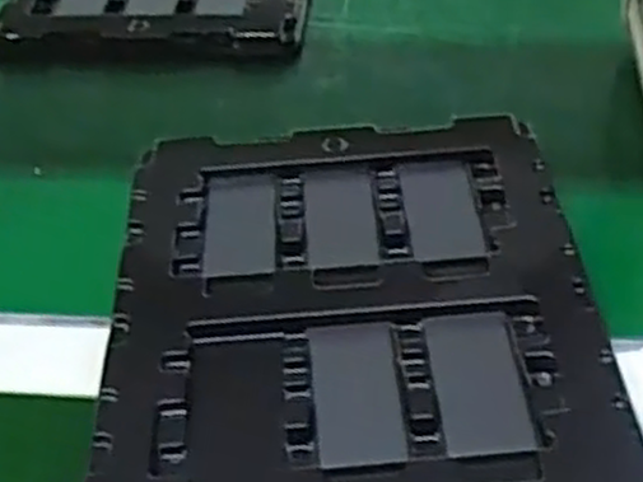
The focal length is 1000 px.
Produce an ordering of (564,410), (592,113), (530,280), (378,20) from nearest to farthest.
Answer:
(564,410), (530,280), (592,113), (378,20)

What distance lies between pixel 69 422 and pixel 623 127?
39.5cm

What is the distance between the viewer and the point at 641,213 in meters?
0.58

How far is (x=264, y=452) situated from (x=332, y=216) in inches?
5.83

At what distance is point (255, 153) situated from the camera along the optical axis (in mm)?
558

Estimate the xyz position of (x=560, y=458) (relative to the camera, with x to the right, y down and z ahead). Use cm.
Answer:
(9.3, 8.4, 38.8)

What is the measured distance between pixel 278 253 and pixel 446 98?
0.624ft

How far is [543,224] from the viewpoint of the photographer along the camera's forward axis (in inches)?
19.41

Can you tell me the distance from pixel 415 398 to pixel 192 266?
136 mm

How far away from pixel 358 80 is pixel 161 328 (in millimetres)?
262

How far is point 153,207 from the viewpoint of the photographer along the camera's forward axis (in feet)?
1.73

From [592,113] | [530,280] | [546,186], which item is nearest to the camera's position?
[530,280]

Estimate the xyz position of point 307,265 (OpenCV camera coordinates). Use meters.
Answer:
(-0.007, 0.012, 0.491)

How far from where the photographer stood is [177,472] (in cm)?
39.8

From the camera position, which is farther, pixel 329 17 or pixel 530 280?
pixel 329 17

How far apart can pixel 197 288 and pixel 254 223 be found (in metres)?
0.05

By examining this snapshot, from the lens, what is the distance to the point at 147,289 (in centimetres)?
47.9

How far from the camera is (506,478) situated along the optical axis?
1.261 ft

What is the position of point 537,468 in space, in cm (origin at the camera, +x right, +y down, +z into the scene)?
(8.3, 8.8, 38.8)

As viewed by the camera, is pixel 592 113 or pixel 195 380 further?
pixel 592 113

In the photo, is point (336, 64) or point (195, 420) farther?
point (336, 64)

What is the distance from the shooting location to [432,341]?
446mm

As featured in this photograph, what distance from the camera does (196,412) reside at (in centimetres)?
42.6
